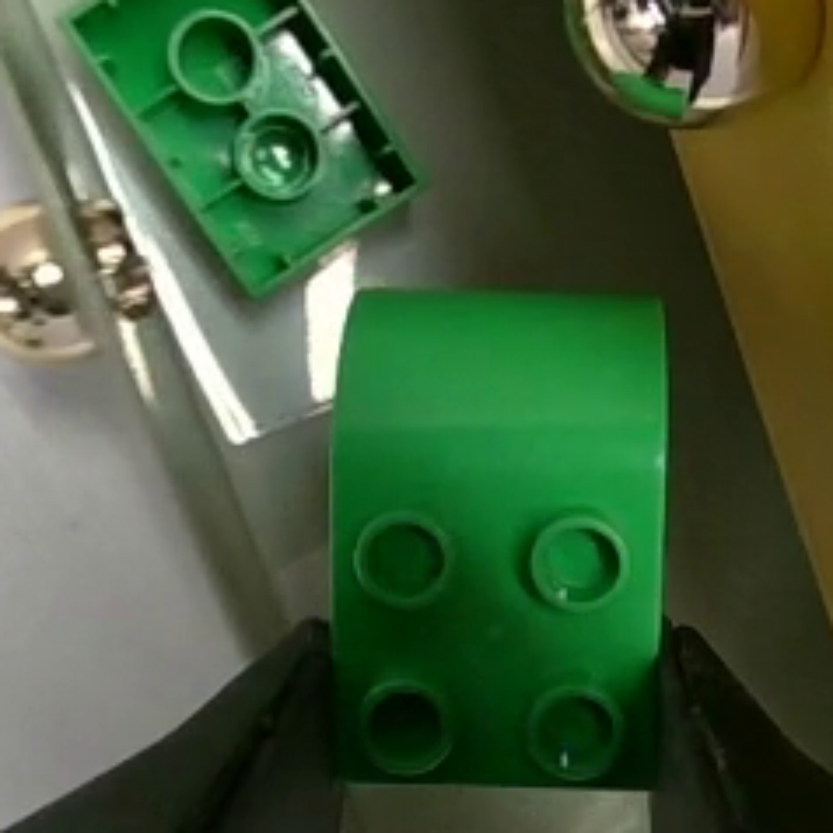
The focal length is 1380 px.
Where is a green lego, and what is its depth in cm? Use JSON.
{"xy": [498, 425], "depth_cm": 13.0}
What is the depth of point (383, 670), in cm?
13.4
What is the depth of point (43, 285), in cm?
17.8
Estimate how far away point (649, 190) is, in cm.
23.7
